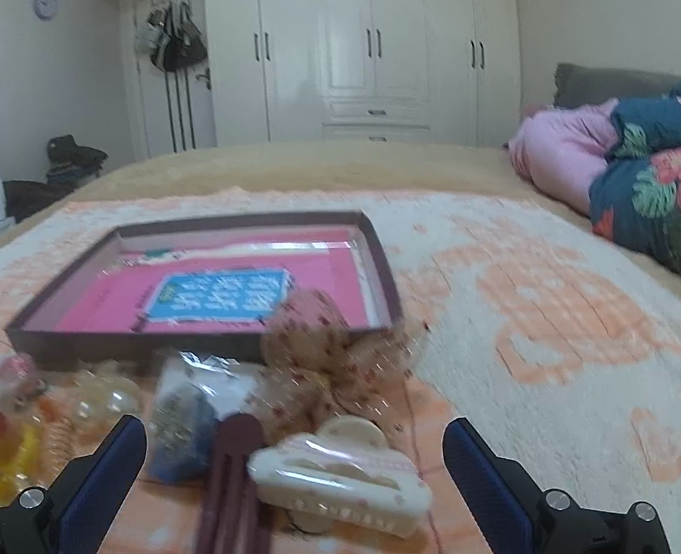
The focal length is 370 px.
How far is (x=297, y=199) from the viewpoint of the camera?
57.7 centimetres

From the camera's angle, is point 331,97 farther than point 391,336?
Yes

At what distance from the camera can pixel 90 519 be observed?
5.3cm

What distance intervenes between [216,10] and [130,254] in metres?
2.610

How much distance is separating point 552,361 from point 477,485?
186 millimetres

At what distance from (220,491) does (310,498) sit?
4.3cm

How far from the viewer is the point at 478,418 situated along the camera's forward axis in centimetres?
18.3

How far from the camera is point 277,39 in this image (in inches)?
86.44

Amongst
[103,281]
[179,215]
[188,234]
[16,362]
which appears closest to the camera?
[16,362]

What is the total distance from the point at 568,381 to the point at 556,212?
54.9cm

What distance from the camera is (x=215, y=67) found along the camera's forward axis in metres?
2.246

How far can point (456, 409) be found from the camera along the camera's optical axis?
0.192 m

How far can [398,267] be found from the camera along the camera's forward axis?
35.2 centimetres

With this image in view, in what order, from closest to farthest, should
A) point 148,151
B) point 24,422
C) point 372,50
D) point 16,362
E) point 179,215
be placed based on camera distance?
point 24,422, point 16,362, point 179,215, point 372,50, point 148,151

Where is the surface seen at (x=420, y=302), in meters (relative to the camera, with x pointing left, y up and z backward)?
(-0.066, -0.020, -0.299)

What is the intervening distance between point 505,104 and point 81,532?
307.7cm

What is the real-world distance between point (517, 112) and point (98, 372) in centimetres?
307.4

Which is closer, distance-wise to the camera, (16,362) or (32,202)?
(16,362)

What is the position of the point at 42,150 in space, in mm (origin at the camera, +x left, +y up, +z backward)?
(1848, 894, -1666)

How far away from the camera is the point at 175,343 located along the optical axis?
20.1cm

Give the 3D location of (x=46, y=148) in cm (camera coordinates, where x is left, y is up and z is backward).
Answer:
(185.0, 91.7, -170.5)

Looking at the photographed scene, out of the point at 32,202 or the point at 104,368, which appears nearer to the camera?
the point at 104,368

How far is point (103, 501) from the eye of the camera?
2.40 inches
